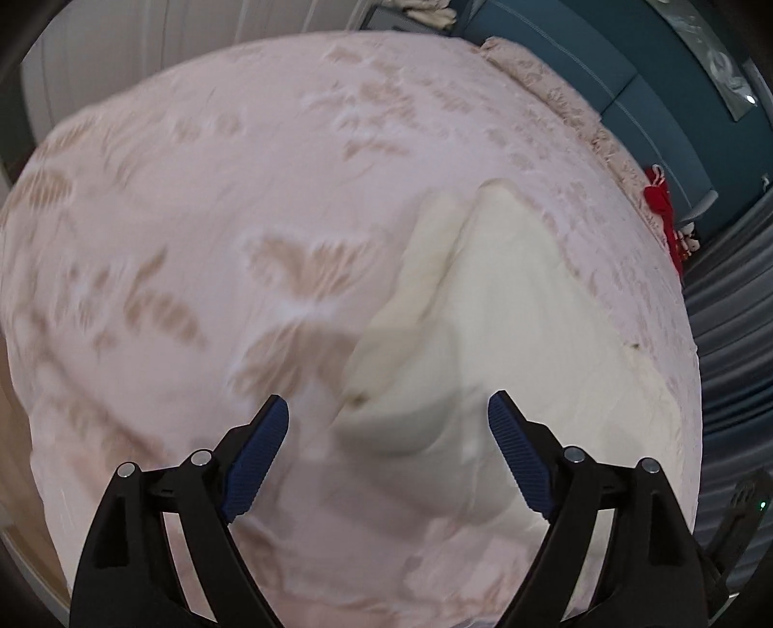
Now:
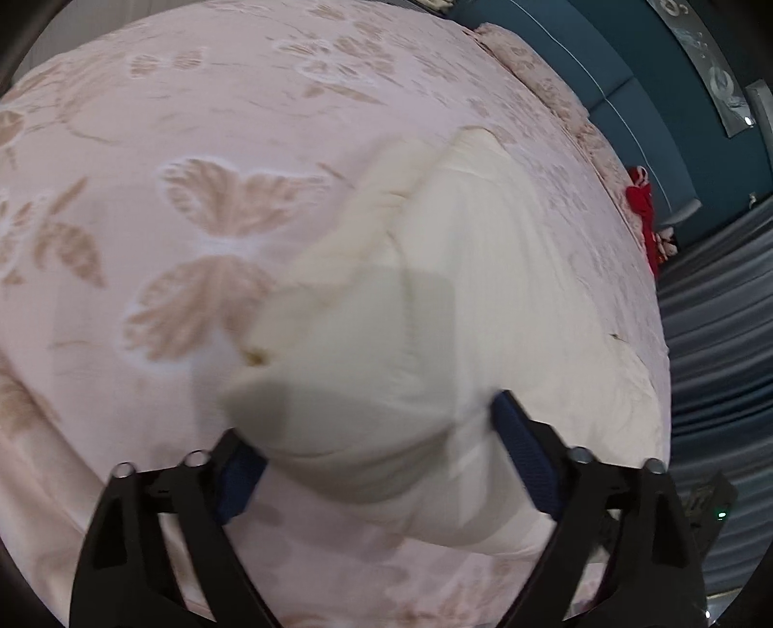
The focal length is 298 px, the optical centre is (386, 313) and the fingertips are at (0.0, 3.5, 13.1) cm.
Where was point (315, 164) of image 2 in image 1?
[367, 228]
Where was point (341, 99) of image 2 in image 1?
[376, 155]
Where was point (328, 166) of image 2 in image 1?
[378, 229]
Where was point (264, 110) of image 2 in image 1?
[313, 177]
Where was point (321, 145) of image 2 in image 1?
[368, 208]
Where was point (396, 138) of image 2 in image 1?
[431, 191]
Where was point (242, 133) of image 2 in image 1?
[299, 204]
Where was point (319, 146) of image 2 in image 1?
[367, 209]
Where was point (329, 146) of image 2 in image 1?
[375, 207]
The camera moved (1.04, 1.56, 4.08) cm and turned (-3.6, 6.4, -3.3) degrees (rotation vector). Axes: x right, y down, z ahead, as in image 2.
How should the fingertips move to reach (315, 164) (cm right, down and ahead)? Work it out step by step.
In image 1: (367, 228)
Lens distortion: too large to triangulate
Depth ≈ 16.5 cm
Right of the camera ≈ -4.4 cm
Down from the camera ≈ -9.3 cm
Offset = (right, down, depth) - fingertips = (-4.4, -9.3, 16.5) - (0.0, 3.5, 13.1) = (-4.4, -12.8, 3.4) cm
Between the fingers? no
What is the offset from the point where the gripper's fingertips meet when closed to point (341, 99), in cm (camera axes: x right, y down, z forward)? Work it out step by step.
In image 1: (376, 155)
Lens distortion: too large to triangulate
Depth ≈ 20.3 cm
Right of the camera ≈ -3.8 cm
Down from the camera ≈ -18.2 cm
Offset = (right, down, depth) - fingertips = (-3.8, -18.2, 20.3) - (0.0, 3.5, 13.1) = (-3.8, -21.7, 7.2) cm
Between the fingers? no
